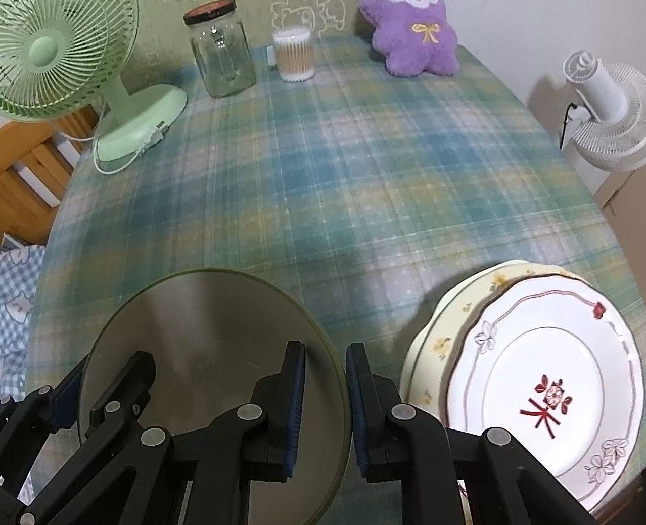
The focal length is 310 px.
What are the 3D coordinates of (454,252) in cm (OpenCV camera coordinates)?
(11.2, -0.9, 24.9)

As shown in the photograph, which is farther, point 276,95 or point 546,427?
point 276,95

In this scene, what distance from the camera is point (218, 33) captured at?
29.9 cm

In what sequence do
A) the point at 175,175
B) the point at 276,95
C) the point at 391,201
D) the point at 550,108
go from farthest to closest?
the point at 550,108 > the point at 276,95 > the point at 175,175 > the point at 391,201

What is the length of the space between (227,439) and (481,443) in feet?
0.210

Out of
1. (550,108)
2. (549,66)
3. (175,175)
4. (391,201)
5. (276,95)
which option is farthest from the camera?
(550,108)

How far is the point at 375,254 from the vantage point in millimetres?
254

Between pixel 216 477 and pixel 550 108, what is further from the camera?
pixel 550 108

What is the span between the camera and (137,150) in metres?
0.354

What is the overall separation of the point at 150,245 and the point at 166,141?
16.7 centimetres

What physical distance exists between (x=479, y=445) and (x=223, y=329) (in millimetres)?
120

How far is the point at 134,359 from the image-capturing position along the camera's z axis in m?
0.126

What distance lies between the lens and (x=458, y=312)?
7.24 inches

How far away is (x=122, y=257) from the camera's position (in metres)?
0.274

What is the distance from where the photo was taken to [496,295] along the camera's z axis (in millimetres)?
185

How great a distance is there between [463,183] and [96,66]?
16.25 inches

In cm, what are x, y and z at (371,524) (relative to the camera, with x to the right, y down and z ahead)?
(3.4, 18.1, 15.7)

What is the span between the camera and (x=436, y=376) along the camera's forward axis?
0.544 ft

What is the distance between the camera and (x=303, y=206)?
0.926ft

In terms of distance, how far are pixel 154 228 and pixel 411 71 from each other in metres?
0.391

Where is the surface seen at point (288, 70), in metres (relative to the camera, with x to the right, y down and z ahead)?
(-0.049, -0.271, 0.380)

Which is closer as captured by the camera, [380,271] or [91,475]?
[91,475]

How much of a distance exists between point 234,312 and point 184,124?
0.350 meters
